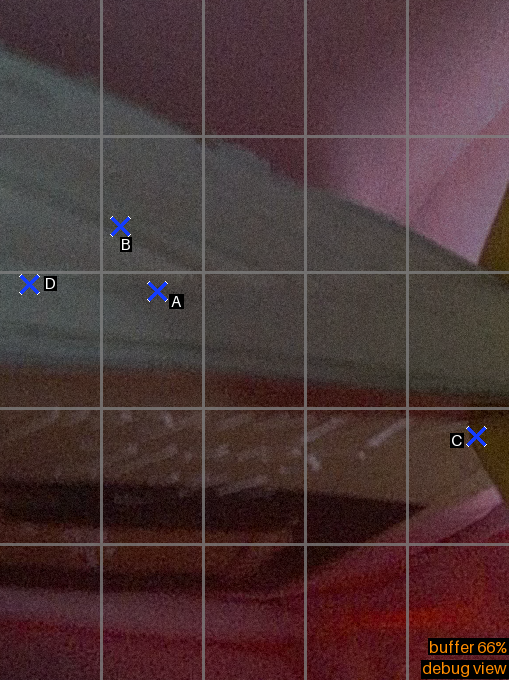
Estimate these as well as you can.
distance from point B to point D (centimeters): 1.2
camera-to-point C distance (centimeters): 8.9
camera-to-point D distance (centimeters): 7.3
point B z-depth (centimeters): 7.8
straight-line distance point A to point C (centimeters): 4.5
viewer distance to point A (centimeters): 7.5
